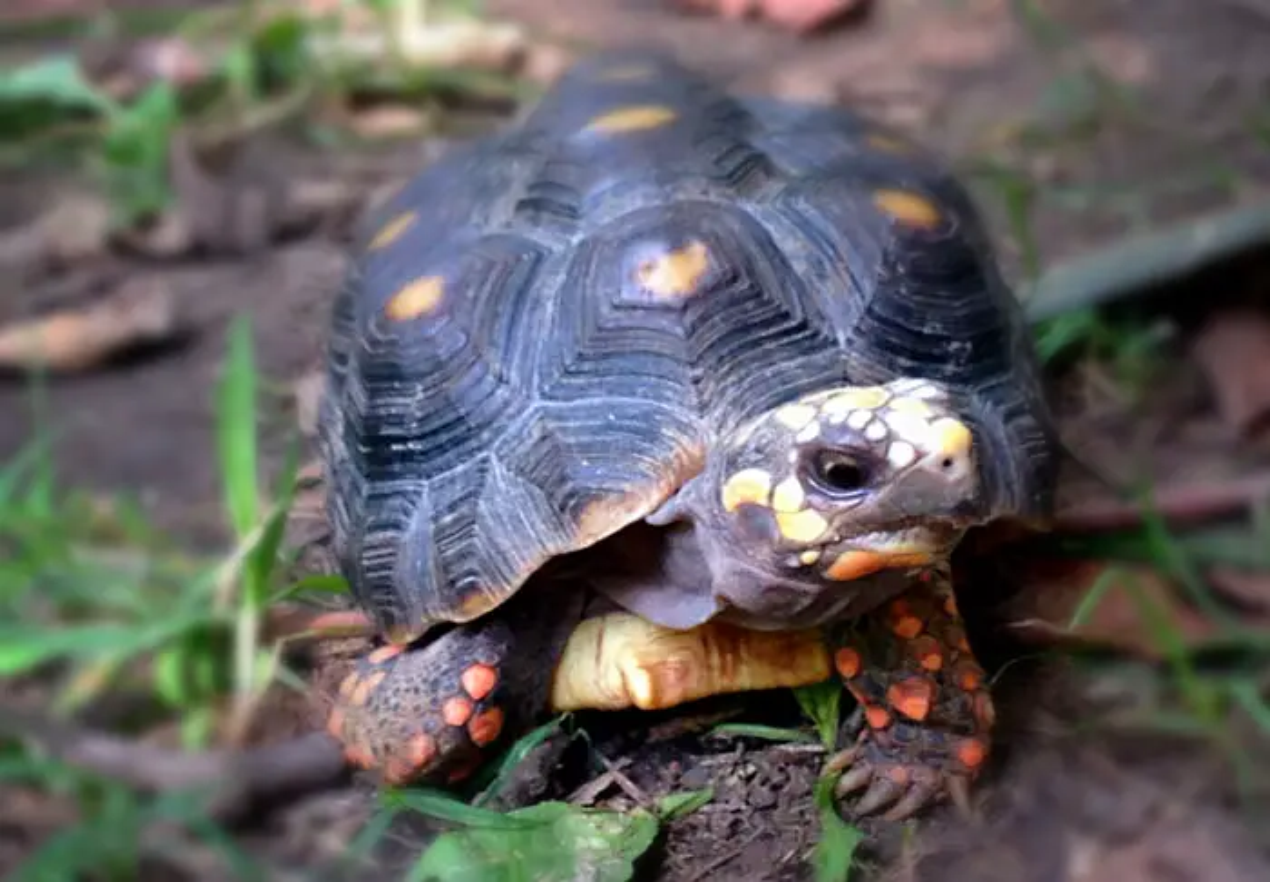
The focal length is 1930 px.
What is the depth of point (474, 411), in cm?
45.2
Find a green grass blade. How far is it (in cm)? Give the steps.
Pixel: (238, 429)
Opposite edges: (238, 316), (240, 538)
Size in the image = √((240 − 238)² + (538 − 316)²) = 222 px
Actual size ≈ 6.4 cm
Depth = focal length × actual size ÷ size in the image = 1930 × 6.4 ÷ 222 = 55.6 cm
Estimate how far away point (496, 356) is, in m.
0.453
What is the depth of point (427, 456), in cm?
45.7
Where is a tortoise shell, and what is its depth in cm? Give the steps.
Pixel: (641, 325)
Opposite edges: (320, 429), (973, 216)
Size in the image = √((973 − 320)² + (429 − 216)²) = 687 px
Actual size ≈ 16.3 cm
Depth = focal length × actual size ÷ size in the image = 1930 × 16.3 ÷ 687 = 45.8 cm
